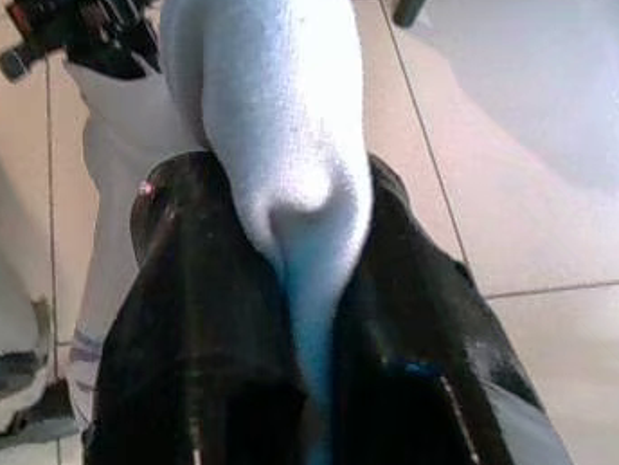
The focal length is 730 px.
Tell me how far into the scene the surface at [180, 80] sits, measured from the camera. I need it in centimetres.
7.8 cm.

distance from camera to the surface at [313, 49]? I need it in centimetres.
6.8 cm.

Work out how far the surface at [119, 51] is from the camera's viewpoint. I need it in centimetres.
28.2 cm.

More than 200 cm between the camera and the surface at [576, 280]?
No.

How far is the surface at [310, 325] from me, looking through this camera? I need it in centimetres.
6.6 cm.

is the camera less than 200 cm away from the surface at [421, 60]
Yes.

